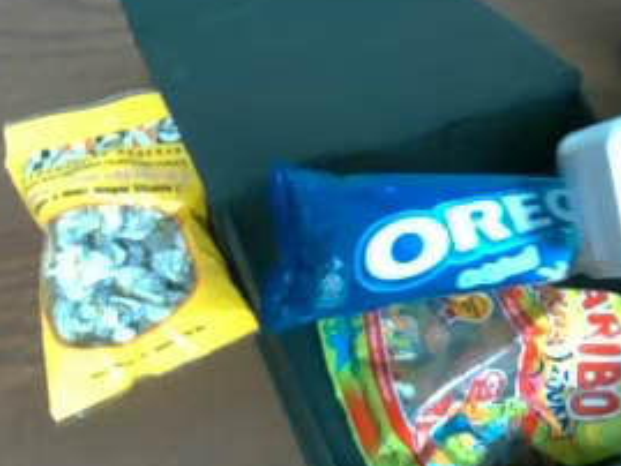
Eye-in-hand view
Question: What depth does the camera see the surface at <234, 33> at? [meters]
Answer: It's 0.471 meters away.

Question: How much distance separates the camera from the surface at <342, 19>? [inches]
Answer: Somewhere near 18.3 inches.

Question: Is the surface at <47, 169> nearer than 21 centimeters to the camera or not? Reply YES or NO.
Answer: NO.

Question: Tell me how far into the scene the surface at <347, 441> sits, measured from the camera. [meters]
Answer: Looks like 0.362 meters.

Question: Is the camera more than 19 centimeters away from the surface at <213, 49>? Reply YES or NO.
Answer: YES.

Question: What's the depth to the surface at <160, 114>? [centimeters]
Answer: Somewhere near 42.5 centimeters.

